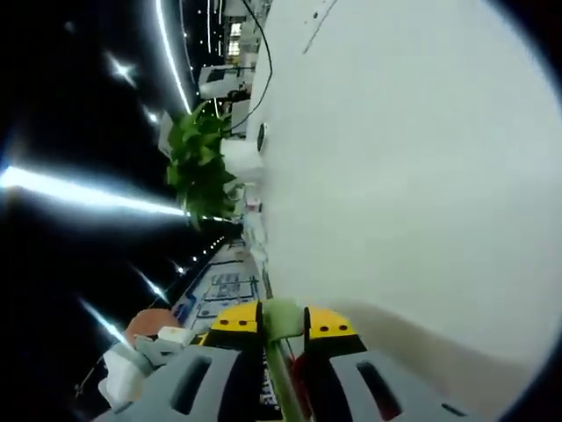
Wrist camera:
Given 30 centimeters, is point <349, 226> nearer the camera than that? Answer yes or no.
Yes.
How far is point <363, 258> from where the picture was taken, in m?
It's roughly 0.122 meters from the lens.
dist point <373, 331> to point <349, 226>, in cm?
Around 8.3 centimeters, point to point.
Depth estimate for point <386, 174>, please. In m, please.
Point <386, 174> sits about 0.093 meters away.
